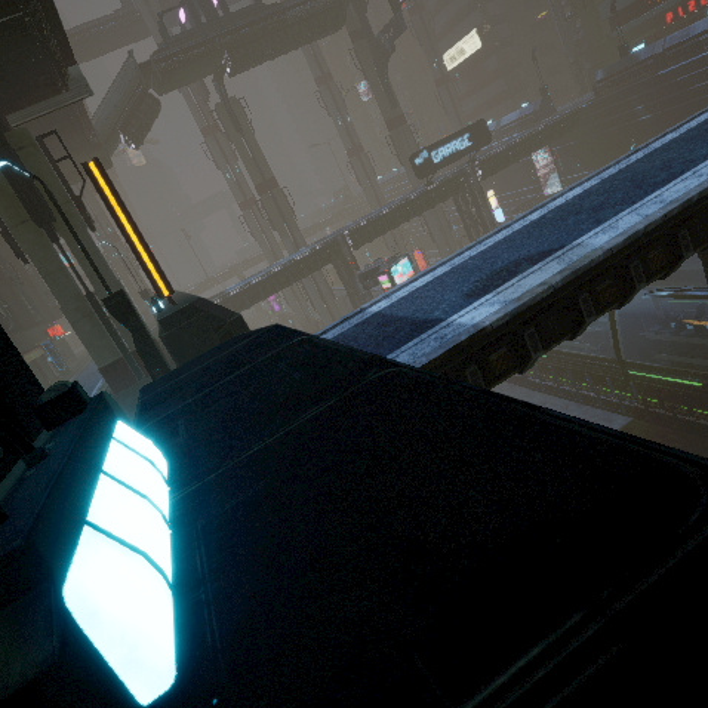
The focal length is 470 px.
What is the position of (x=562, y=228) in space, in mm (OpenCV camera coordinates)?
(4264, -2610, 10267)

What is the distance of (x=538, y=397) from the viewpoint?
2782 cm

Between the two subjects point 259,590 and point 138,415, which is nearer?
point 259,590

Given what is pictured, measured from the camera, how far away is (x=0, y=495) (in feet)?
3.14

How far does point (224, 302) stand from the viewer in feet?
116

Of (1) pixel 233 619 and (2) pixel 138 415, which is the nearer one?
(1) pixel 233 619

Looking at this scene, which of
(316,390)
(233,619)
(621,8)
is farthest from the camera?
(621,8)

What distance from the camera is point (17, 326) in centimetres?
2532

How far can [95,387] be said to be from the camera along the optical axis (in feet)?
67.6

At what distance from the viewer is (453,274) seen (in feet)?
35.3

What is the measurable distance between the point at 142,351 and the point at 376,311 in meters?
6.14

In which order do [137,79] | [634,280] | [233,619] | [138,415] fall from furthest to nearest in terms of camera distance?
[137,79]
[634,280]
[138,415]
[233,619]

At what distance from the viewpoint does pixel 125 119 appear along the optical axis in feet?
116

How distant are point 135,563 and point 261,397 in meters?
1.27

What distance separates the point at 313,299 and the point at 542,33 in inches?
2028

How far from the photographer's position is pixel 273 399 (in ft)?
6.88

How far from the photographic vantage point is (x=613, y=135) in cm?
4451

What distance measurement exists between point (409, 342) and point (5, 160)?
10.2 metres

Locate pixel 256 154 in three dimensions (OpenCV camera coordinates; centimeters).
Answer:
(-949, -1928, 4470)

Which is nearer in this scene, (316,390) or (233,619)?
(233,619)

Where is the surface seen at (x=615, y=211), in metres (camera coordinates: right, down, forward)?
(5.04, -2.80, 9.74)

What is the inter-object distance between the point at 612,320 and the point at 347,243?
21568 millimetres

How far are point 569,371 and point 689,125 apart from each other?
14.6 m
